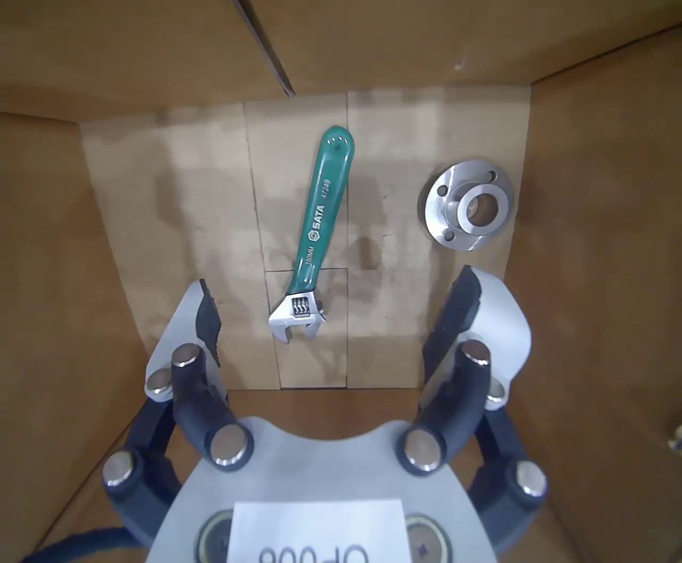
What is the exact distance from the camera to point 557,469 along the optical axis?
0.419 feet

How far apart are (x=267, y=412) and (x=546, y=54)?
0.274 metres

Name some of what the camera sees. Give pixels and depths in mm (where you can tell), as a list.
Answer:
- round silver metal flange (469,205)
- green-handled adjustable wrench (311,234): 168 mm

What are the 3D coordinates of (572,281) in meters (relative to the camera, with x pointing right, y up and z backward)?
(0.124, -0.005, -0.122)

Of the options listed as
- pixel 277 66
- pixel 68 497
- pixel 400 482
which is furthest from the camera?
pixel 68 497

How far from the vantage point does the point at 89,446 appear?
0.153m

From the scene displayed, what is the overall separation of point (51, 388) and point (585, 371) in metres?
0.286

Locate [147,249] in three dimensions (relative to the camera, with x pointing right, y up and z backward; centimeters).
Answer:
(-13.3, 1.6, -18.3)

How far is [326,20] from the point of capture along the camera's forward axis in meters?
0.076

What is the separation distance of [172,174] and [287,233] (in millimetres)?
84

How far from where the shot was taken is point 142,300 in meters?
0.197

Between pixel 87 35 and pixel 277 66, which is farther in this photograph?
pixel 277 66

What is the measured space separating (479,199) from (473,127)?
0.146 feet

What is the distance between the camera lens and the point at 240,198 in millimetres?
169

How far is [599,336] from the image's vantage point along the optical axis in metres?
0.107

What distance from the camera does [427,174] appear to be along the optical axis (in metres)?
0.159

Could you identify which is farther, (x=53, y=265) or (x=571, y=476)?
(x=53, y=265)

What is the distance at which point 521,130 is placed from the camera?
0.147 metres
